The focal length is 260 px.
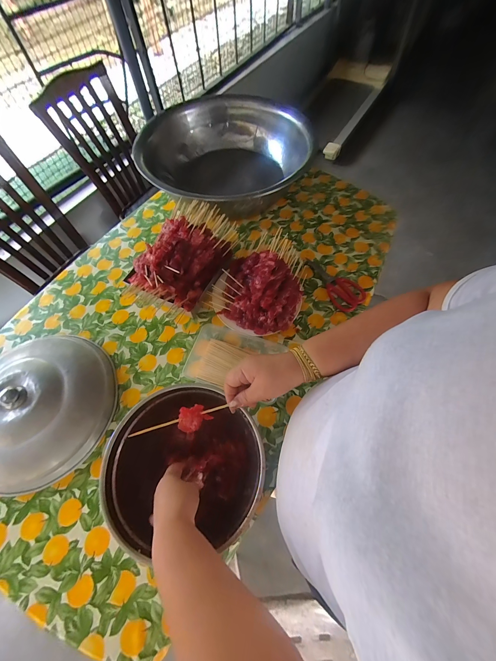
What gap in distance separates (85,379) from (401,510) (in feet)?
2.203

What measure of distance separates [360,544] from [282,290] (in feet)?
1.888

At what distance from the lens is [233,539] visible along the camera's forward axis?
0.388 metres

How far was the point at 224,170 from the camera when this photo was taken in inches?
42.17

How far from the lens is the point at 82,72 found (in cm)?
108.0

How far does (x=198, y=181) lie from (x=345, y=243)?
625mm

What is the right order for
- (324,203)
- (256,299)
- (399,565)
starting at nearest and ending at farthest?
(399,565), (256,299), (324,203)

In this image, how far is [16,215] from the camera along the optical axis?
104.0 centimetres

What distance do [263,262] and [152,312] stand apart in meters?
0.347

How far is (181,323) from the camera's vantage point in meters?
0.725

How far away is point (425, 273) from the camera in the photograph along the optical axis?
6.239ft

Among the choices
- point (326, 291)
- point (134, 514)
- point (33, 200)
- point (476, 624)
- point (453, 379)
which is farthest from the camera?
point (33, 200)

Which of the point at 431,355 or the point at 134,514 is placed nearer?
the point at 431,355

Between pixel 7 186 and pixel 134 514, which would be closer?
pixel 134 514

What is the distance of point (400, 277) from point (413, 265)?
11.0 centimetres

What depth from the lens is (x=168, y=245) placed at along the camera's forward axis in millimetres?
679

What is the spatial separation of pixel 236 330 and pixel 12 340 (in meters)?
0.629

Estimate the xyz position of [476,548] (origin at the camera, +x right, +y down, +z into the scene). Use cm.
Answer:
(11.3, 10.8, 12.7)

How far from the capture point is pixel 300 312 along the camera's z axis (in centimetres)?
74.6

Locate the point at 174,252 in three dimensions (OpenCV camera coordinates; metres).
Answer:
(-0.193, -0.205, 0.678)

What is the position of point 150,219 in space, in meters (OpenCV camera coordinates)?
(-0.350, -0.400, 0.927)

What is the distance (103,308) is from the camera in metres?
0.760

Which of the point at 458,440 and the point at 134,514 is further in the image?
the point at 134,514
